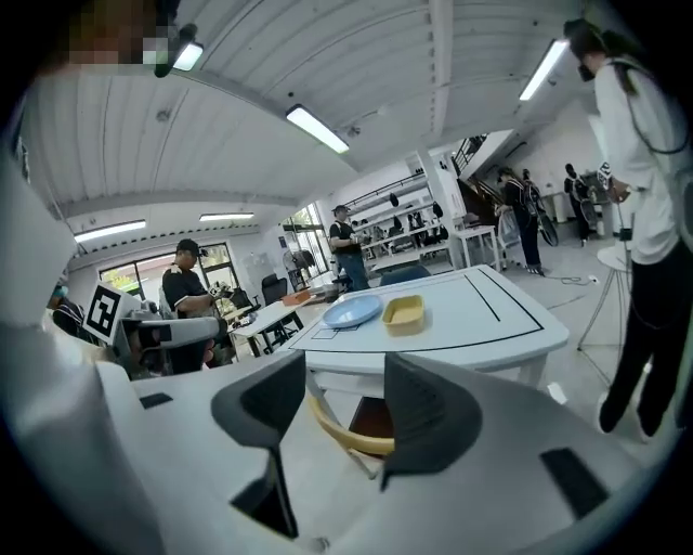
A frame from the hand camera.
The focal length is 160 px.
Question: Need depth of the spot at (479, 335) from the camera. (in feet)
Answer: 0.9 ft.

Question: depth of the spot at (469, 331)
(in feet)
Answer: Somewhere near 1.0 ft.

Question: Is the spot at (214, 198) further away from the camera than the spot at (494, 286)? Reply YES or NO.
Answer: YES.

